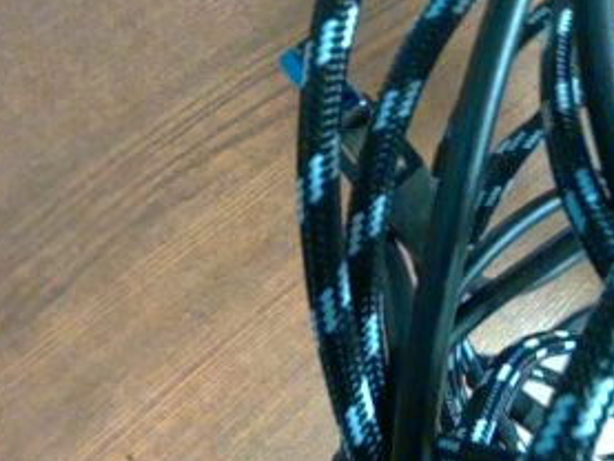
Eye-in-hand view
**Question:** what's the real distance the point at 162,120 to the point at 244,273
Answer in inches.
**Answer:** That's roughly 3.3in.

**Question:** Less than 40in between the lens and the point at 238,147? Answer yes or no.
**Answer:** yes

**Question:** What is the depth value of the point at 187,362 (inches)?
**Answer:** I'd estimate 13.1in.

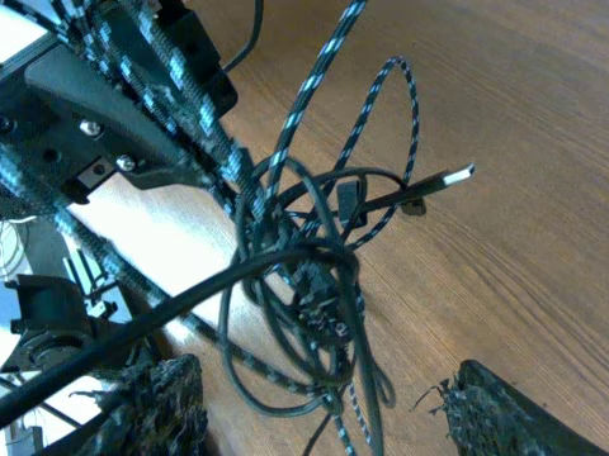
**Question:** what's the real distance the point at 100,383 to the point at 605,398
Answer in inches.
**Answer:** That's roughly 19.7in.

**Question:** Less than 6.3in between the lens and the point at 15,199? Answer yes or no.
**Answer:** no

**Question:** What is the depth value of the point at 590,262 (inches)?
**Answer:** I'd estimate 14.3in.

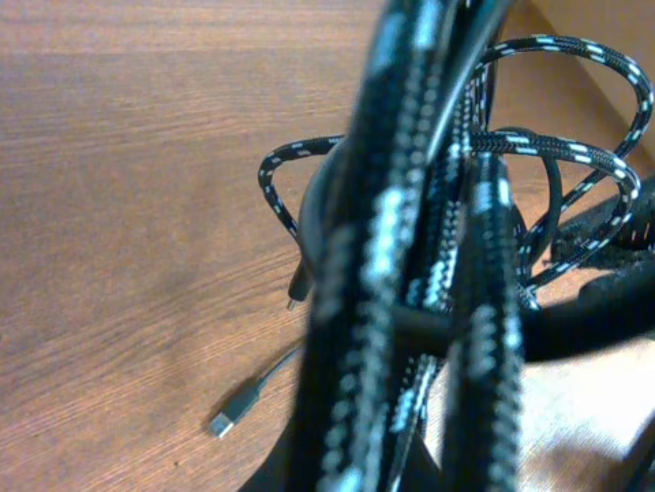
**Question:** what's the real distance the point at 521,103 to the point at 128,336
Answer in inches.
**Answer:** That's roughly 26.2in.

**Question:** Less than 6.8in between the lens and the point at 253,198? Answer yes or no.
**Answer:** no

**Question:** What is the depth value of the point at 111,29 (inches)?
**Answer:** I'd estimate 16.9in.

